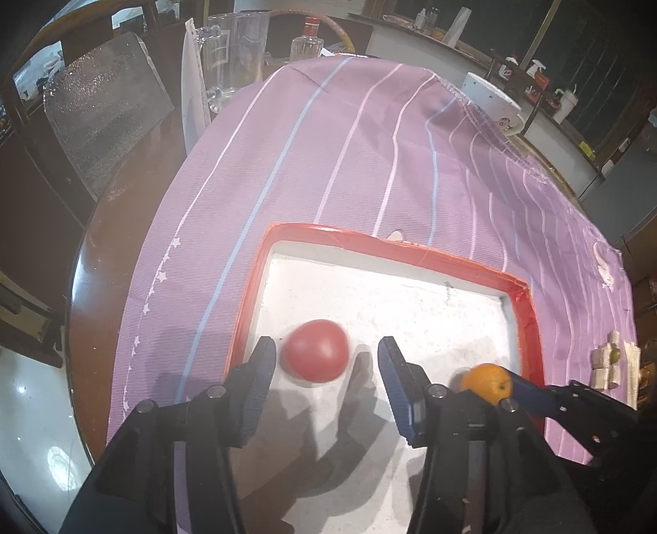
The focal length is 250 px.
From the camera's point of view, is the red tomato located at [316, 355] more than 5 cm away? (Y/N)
Y
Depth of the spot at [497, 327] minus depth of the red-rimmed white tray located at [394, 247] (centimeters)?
2.2 cm
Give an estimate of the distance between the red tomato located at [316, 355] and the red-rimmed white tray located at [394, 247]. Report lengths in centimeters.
7.8 cm
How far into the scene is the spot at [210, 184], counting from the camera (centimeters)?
15.2 cm
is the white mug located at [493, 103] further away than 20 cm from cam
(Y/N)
Y
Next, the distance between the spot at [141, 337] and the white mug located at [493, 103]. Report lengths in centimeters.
46.4 cm
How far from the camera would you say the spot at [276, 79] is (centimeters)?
16.0 cm
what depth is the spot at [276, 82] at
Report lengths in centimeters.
16.1 cm
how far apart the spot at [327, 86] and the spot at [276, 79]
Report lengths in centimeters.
4.8 cm
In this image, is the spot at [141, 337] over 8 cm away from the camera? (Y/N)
Y
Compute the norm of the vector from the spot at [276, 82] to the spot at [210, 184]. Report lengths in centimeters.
10.5 cm
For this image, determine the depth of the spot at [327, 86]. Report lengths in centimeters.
18.1 cm
